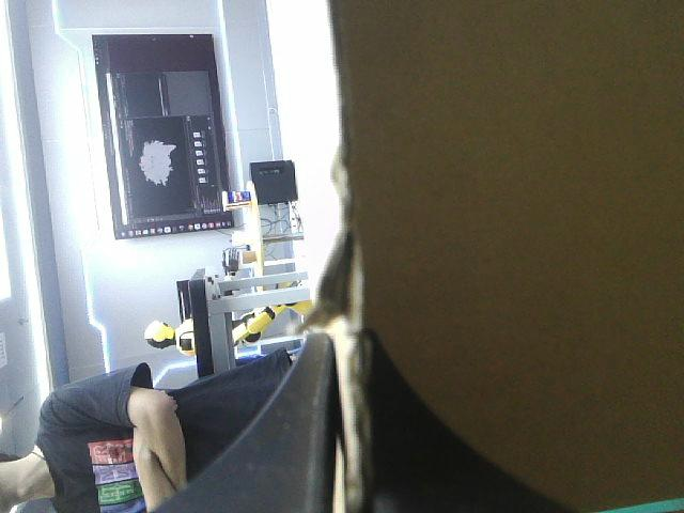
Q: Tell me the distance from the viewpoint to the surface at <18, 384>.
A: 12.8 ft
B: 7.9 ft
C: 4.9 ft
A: A
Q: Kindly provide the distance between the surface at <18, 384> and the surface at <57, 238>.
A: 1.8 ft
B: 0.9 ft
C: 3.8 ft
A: C
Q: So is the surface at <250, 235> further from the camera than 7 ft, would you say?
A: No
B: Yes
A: B
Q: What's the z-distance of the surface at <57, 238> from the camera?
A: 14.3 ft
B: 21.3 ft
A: A
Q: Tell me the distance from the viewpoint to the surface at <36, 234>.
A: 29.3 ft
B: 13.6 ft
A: B
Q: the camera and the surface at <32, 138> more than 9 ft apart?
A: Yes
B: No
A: A
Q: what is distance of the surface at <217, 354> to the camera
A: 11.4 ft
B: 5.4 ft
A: B
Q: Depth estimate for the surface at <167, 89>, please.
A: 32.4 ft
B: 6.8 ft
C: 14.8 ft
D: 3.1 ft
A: C
